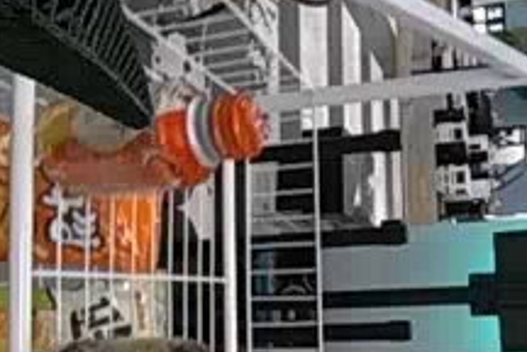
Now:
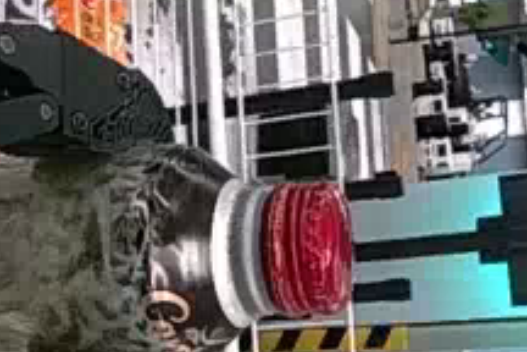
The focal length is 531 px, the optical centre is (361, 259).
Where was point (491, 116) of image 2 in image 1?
[511, 143]
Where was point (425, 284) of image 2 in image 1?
[424, 328]
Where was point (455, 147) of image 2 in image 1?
[473, 174]
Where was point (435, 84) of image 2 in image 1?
[457, 112]
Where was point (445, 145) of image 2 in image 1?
[464, 172]
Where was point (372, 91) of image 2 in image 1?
[381, 148]
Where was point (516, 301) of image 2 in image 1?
[506, 348]
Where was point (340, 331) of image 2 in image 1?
out of view
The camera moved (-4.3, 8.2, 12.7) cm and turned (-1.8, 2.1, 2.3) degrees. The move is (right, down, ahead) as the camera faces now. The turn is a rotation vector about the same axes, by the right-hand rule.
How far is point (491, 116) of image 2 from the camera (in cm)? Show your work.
In image 1: (511, 143)
Lens distortion: small
Without the rotation = (511, 143) rotated by (1.8, -2.1, -2.3) degrees = (486, 121)
Parallax in x = 486 − 491 = -5 px, too small to triangulate
Depth ≈ 891.6 cm
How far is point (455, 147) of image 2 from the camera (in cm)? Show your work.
In image 1: (473, 174)
Lens distortion: small
Without the rotation = (473, 174) rotated by (1.8, -2.1, -2.3) degrees = (450, 153)
Parallax in y = 153 − 147 = 6 px, too small to triangulate
Depth ≈ 870.7 cm
